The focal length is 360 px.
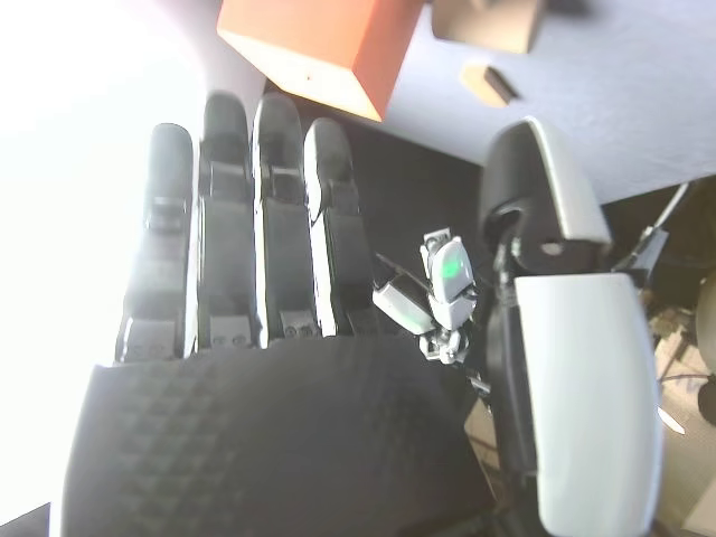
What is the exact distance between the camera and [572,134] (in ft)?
1.387

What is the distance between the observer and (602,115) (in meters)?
0.348

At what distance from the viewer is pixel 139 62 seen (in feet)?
1.276

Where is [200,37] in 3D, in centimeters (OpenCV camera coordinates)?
(-19.7, -31.0, 42.4)

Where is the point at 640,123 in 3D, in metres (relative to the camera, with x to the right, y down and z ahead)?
(0.274, -0.161, 0.332)

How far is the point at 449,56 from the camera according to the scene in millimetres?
351

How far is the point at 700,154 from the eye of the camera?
0.337 metres

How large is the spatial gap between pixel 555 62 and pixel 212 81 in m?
0.422

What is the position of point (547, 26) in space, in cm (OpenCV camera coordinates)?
(13.8, -19.2, 24.9)

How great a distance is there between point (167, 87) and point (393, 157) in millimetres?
511

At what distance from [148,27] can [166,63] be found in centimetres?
4.4

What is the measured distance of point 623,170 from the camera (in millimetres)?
465

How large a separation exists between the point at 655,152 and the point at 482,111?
204 millimetres

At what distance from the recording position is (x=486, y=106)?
0.446 meters

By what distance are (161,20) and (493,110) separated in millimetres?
404

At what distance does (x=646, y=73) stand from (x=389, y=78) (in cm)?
19.7

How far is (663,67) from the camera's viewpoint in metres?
0.243

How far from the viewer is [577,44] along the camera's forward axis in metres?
0.257
